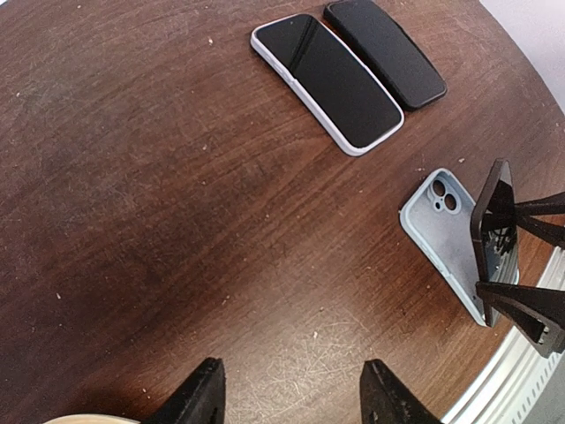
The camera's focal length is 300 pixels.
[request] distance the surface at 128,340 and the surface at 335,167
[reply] 205 mm
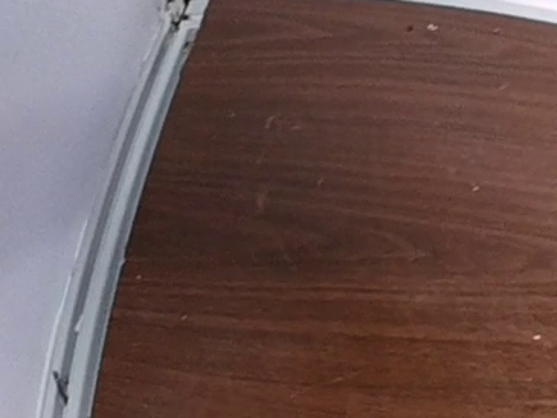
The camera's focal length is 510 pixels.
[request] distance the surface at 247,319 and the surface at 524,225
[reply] 193 mm
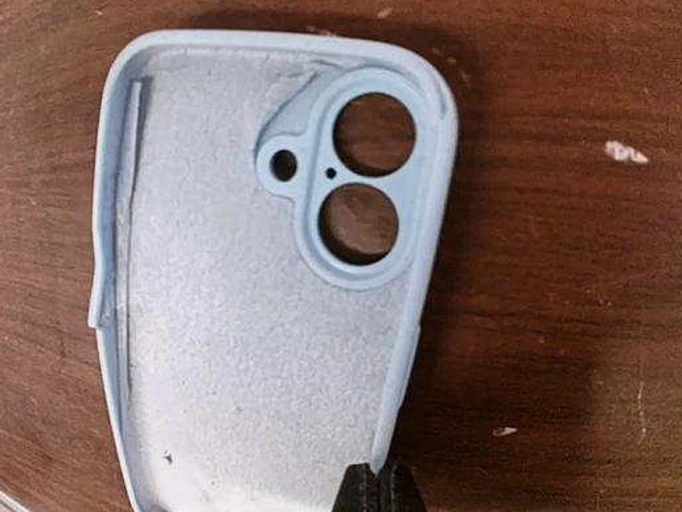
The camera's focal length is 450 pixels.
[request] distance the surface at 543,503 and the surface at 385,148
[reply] 93 mm
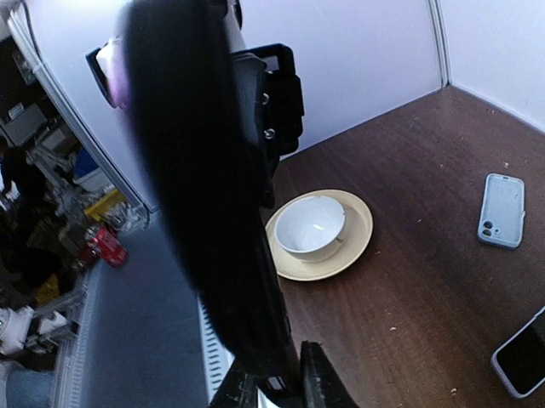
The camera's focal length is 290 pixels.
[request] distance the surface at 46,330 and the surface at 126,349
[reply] 387 mm
